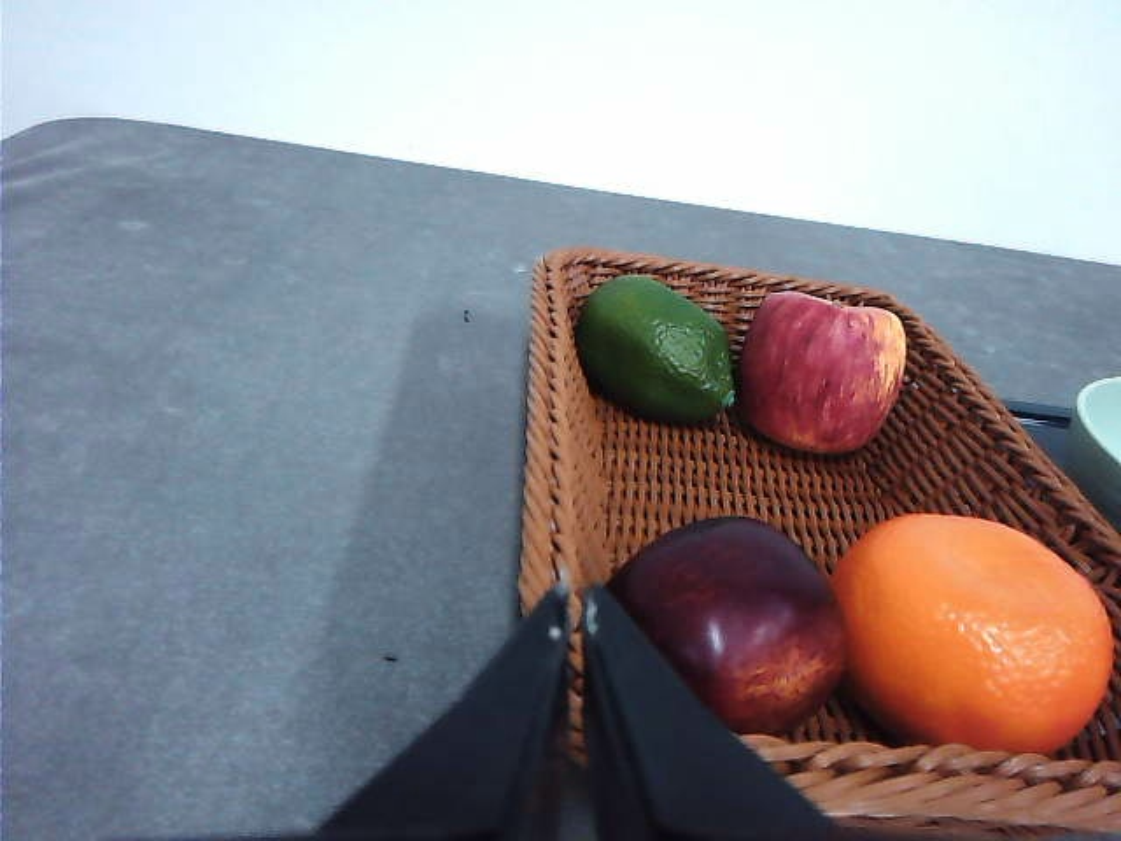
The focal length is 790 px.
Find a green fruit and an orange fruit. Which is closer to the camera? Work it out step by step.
Green fruit: at (655, 351), depth ≈ 34.9 cm
Orange fruit: at (972, 628), depth ≈ 21.0 cm
Compare the depths: 21.0 < 34.9
Closer: orange fruit
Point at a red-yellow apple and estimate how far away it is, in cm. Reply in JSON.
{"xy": [824, 372], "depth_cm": 33.4}
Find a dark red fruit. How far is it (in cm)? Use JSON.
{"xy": [734, 617], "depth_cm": 20.0}
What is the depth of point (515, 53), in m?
0.644
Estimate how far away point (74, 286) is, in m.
0.417
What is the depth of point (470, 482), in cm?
33.6
